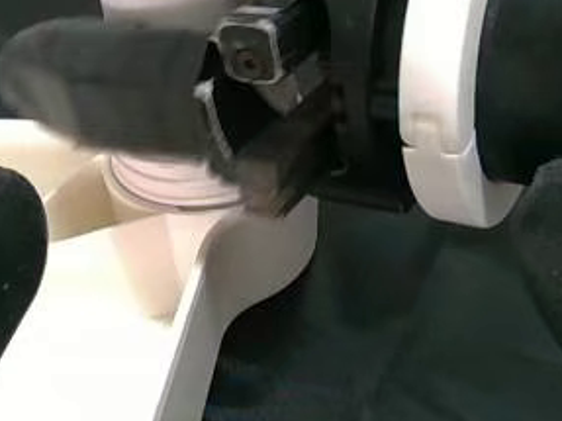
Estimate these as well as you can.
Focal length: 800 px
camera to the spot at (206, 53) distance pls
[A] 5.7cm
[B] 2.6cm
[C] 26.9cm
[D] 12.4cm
D
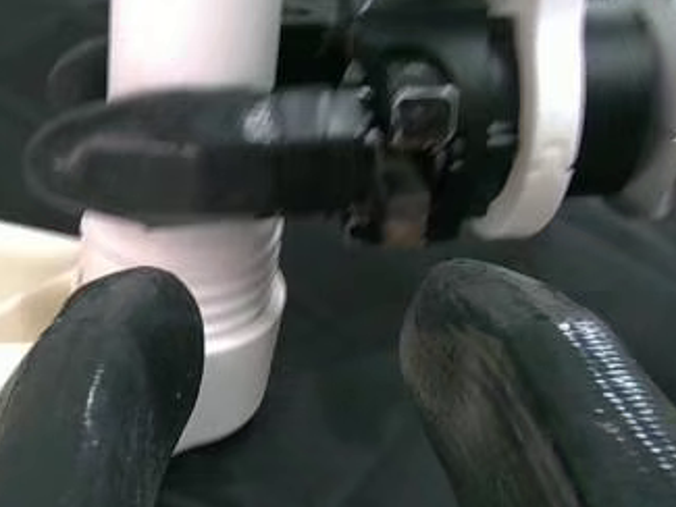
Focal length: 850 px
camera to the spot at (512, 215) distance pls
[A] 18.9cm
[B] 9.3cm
A
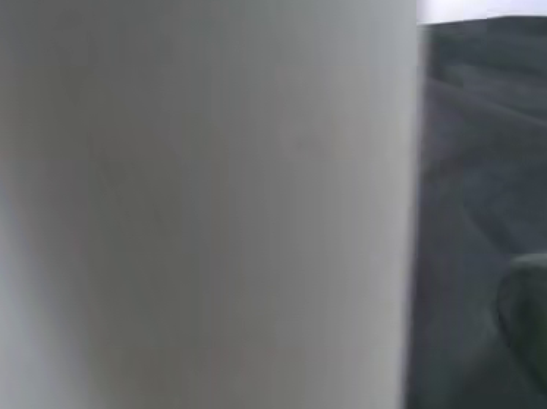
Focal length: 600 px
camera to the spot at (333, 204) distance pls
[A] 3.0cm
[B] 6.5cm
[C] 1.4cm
B
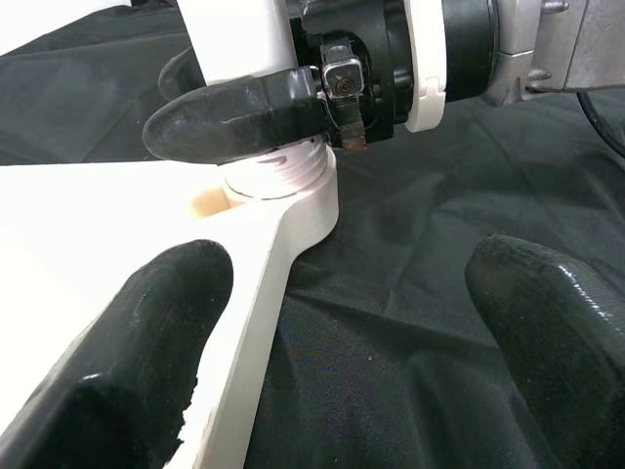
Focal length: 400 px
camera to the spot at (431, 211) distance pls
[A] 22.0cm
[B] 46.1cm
A
